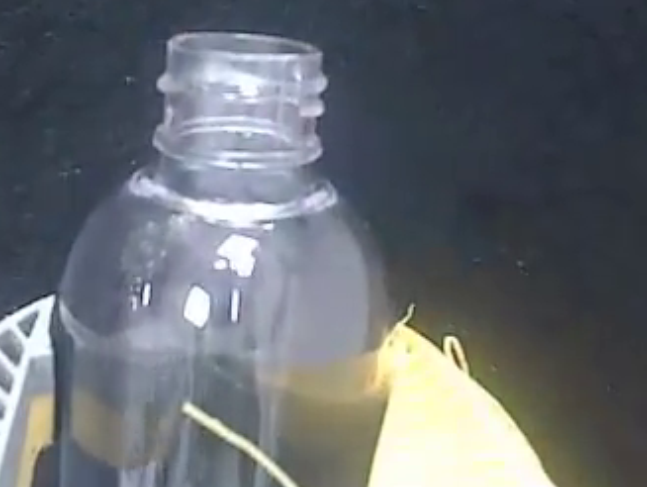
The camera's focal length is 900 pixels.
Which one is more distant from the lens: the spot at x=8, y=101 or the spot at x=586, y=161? spot at x=586, y=161
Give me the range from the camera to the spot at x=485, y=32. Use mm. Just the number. 207
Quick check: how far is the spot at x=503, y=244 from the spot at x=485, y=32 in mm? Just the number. 48
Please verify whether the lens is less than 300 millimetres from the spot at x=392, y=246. yes
